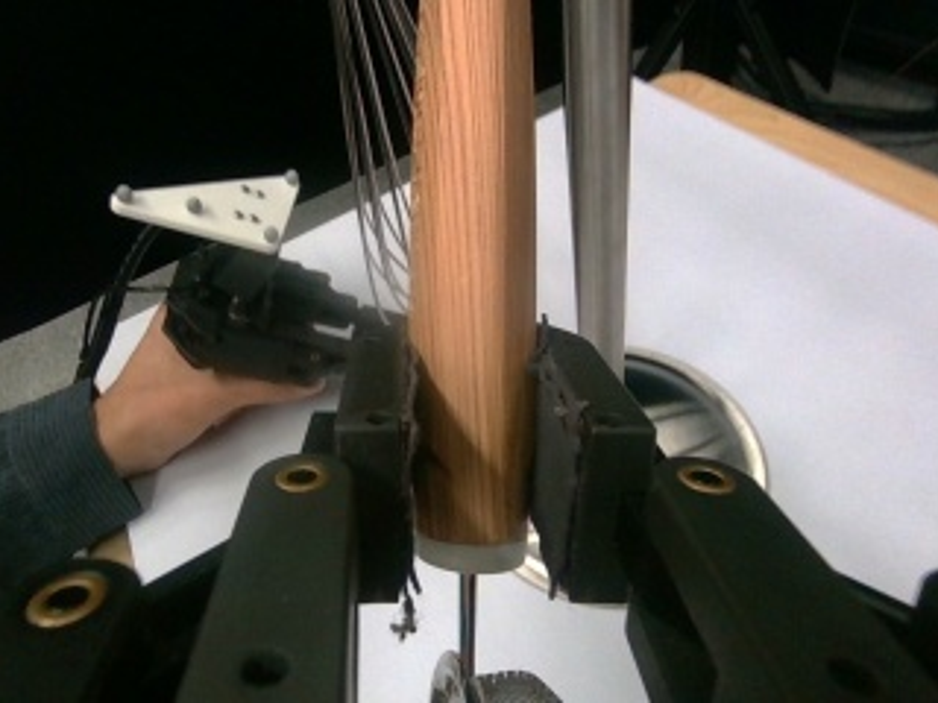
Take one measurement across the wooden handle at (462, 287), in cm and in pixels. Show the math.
Physical size ≈ 1.8 cm
Edges: (411, 287), (534, 287)
Size in the image = 534 - 411 = 123 px
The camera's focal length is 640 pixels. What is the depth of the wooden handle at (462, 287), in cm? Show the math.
Distance from the camera = focal length · physical size / size in the image = 640 · 1.8 / 123 = 9.4 cm
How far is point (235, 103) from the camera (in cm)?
123.1
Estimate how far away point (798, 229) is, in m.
0.395
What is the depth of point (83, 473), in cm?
34.4
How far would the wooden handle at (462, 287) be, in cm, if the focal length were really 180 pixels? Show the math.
Distance from the camera = focal length · physical size / size in the image = 180 · 1.8 / 123 = 2.6 cm
